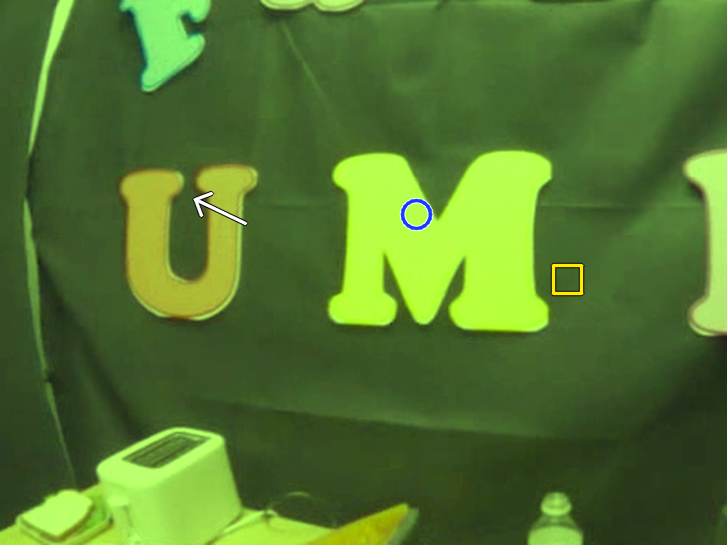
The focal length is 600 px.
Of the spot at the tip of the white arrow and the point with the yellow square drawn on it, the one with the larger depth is the spot at the tip of the white arrow.
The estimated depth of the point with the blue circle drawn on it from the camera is 89.9 centimetres.
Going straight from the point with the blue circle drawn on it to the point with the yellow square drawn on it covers 25.9 centimetres.
